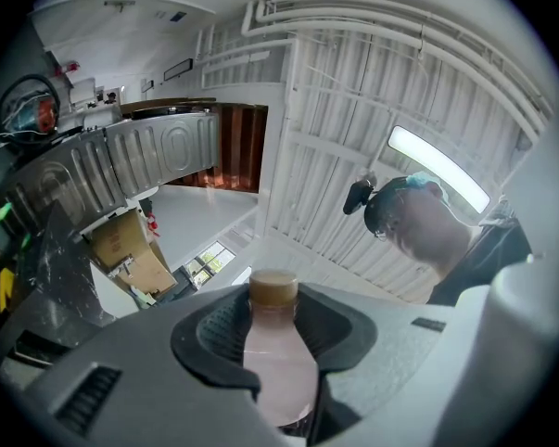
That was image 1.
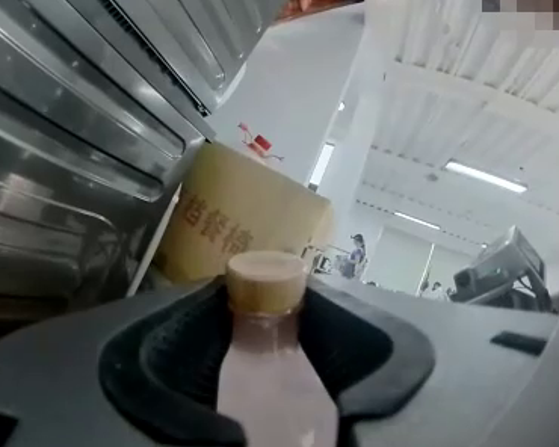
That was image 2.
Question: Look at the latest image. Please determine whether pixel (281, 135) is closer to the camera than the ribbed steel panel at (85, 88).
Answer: No.

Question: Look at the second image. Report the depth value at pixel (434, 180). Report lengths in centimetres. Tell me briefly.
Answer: Pixel (434, 180) has a depth from the camera of 345 centimetres.

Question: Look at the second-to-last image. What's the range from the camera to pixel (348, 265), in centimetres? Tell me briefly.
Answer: The image puts pixel (348, 265) at a depth of 218 centimetres.

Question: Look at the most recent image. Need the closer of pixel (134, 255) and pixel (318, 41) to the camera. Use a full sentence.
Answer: In the comparison between pixel (134, 255) and pixel (318, 41), the closer to the camera is pixel (134, 255).

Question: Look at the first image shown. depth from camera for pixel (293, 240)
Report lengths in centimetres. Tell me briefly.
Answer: From the lens, pixel (293, 240) is about 254 centimetres away.

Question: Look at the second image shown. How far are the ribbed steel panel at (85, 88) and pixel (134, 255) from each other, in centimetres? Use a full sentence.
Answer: The Euclidean distance from the ribbed steel panel at (85, 88) to pixel (134, 255) measures 34 centimetres.

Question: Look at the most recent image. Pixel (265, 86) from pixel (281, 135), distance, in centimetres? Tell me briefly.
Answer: As the crow flies, pixel (265, 86) to pixel (281, 135) is 43 centimetres.

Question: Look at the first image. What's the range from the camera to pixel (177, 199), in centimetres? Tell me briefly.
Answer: The z-distance from the camera to pixel (177, 199) is 188 centimetres.

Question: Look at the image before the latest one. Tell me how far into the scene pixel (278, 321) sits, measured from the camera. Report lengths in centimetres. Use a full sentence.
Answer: Seen from the camera, pixel (278, 321) lies at a depth of 10 centimetres.

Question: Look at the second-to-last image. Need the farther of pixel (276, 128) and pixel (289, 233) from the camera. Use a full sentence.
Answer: Between pixel (276, 128) and pixel (289, 233), the one lying at greater depth is pixel (289, 233).

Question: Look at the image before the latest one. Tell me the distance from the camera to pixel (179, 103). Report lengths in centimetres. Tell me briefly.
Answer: The range from the camera to pixel (179, 103) is 137 centimetres.

